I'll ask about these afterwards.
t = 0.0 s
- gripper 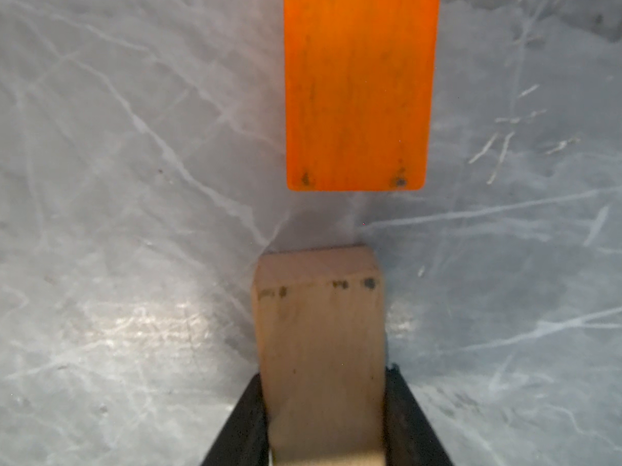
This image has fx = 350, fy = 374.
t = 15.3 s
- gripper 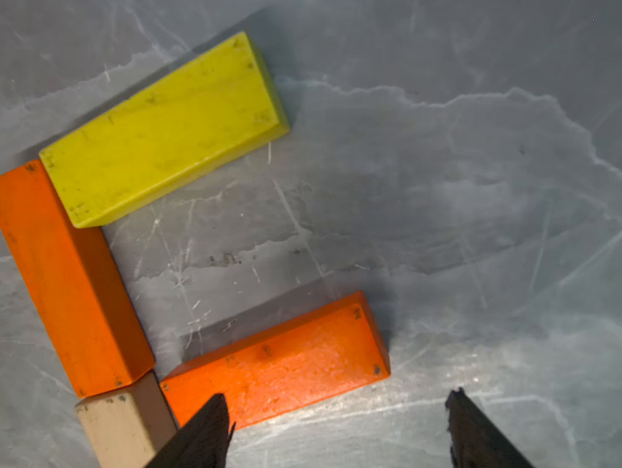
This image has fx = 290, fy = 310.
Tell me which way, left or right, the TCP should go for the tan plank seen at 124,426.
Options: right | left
left
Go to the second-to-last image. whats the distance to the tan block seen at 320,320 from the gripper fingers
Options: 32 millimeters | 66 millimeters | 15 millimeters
32 millimeters
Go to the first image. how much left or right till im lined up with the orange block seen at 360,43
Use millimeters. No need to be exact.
right by 5 millimeters
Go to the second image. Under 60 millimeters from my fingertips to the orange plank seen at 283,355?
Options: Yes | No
Yes
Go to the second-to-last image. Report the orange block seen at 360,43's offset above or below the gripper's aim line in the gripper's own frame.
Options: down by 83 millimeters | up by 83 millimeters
up by 83 millimeters
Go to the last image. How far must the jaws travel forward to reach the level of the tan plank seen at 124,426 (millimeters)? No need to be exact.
15 millimeters
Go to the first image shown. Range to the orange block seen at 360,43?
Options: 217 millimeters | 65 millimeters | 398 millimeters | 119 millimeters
65 millimeters
